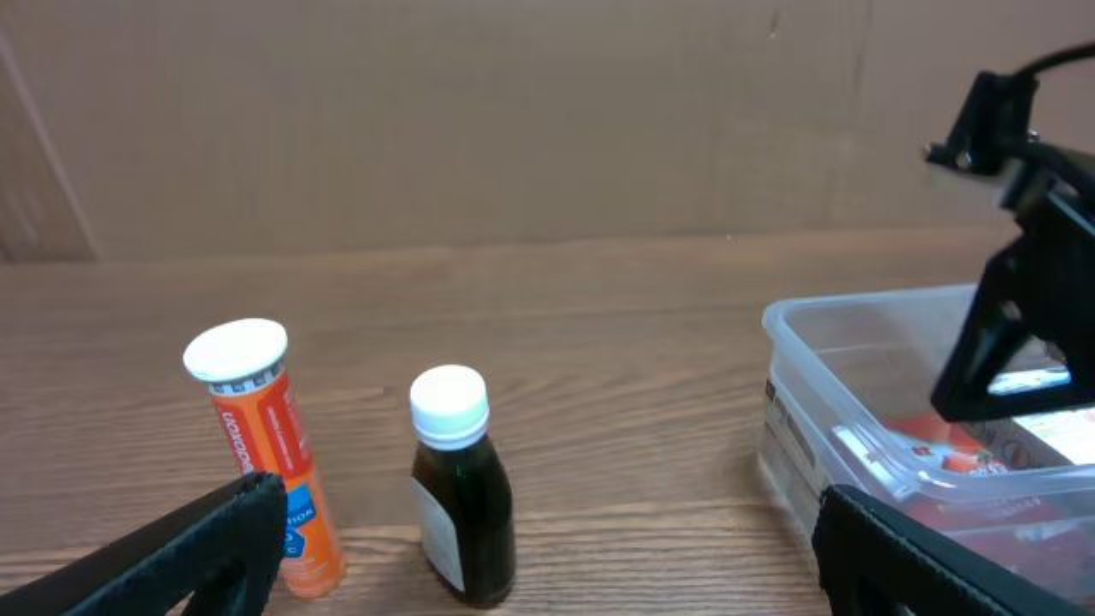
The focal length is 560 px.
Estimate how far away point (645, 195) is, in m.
0.607
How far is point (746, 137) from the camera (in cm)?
58.6
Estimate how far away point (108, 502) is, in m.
0.307
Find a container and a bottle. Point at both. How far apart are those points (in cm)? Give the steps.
Container: at (233, 358), depth ≈ 19.5 cm
Bottle: at (457, 473), depth ≈ 21.8 cm
Difference in the image plane ≈ 8.9 cm
Depth difference = 21.8 - 19.5 = 2.3 cm
Total distance = √(difference in the image plane² + depth difference²) = √(8.9² + 2.3²) = 9.2 cm
